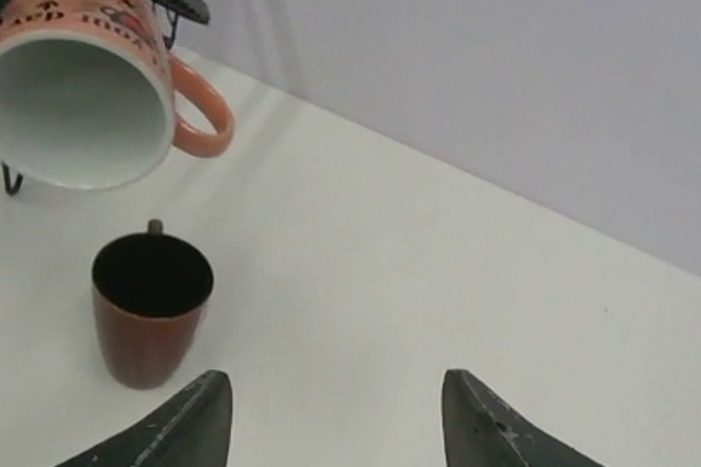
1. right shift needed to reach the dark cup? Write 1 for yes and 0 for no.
0
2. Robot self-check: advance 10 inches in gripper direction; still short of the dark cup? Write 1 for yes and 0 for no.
0
